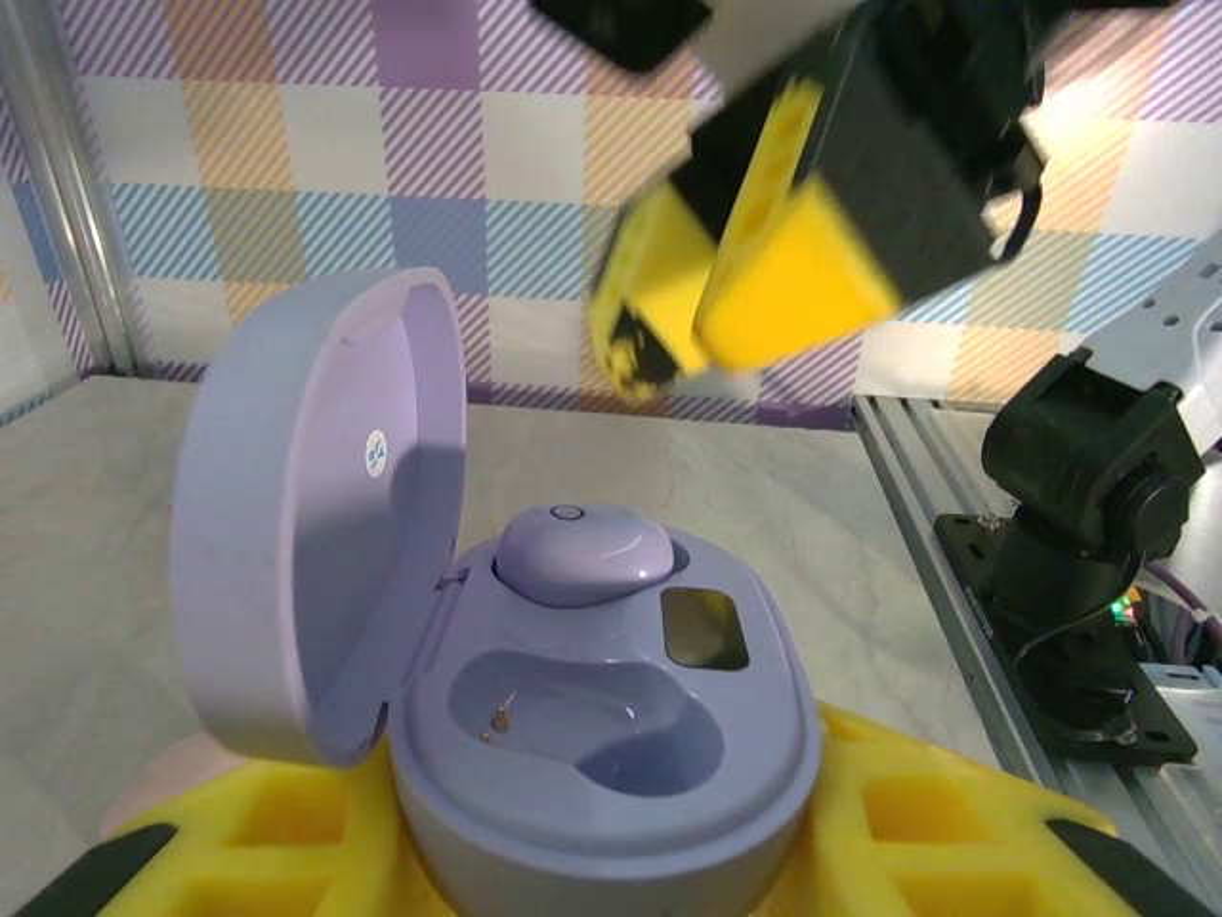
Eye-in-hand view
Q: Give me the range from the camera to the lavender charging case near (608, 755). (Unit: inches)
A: Approximately 2.6 inches.
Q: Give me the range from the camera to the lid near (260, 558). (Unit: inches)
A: Approximately 1.9 inches.
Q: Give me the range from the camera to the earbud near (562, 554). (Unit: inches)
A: Approximately 3.3 inches.
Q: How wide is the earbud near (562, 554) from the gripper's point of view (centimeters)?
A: 2.1 centimeters or so.
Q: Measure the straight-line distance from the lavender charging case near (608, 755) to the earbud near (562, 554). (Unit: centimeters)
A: 2.4 centimeters
